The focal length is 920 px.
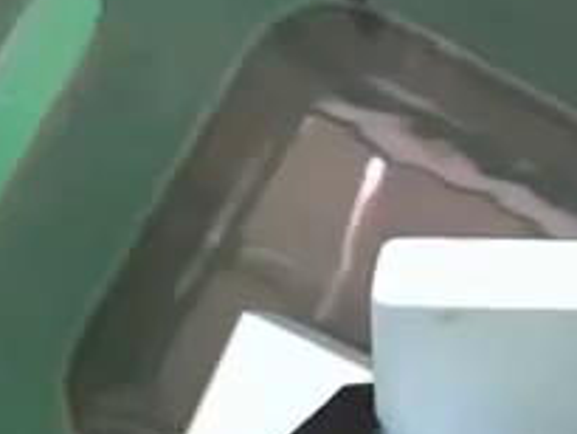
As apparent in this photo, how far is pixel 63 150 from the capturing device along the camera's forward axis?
0.221 meters

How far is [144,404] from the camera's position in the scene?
0.209 meters

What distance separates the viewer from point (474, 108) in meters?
0.201

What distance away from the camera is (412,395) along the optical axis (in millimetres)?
95

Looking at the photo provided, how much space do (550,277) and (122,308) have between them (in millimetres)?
138

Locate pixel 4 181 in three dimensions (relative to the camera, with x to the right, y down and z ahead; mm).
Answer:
(-65, -8, 223)

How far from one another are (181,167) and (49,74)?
0.040m

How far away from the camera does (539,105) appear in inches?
7.79

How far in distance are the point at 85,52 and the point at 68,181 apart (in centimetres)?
3.1

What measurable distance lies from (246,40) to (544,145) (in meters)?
0.072

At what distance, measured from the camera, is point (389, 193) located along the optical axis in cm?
20.4

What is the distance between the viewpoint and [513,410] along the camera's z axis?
0.093m

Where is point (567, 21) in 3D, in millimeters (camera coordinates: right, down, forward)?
(62, -44, 199)

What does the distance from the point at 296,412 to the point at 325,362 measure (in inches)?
0.50

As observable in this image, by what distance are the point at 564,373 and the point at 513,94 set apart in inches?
4.68

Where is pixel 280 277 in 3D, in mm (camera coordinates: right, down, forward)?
(-1, 14, 207)

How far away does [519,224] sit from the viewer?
0.644 ft

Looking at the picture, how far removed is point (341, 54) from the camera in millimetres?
210
